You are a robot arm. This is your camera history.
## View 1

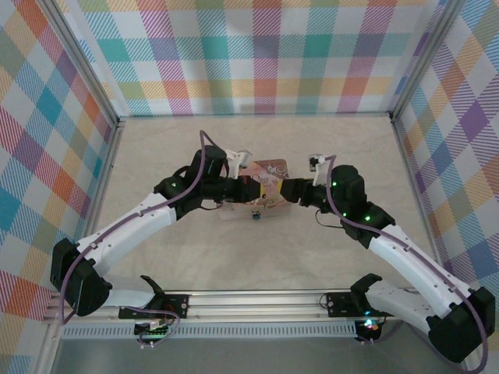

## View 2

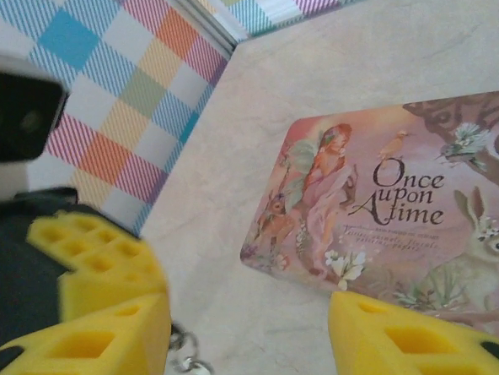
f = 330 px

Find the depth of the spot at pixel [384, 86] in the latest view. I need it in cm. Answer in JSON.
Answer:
{"value_cm": 43.9}
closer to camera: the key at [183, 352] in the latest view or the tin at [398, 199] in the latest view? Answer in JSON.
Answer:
{"value": "tin"}
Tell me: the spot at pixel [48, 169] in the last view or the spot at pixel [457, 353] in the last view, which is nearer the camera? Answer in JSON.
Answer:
{"value": "spot at pixel [457, 353] in the last view"}
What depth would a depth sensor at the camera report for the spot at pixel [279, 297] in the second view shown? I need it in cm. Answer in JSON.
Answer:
{"value_cm": 39.7}
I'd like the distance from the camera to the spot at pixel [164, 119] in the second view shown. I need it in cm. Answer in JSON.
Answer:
{"value_cm": 80.0}
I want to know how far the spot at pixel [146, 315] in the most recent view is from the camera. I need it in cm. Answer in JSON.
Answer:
{"value_cm": 7.7}
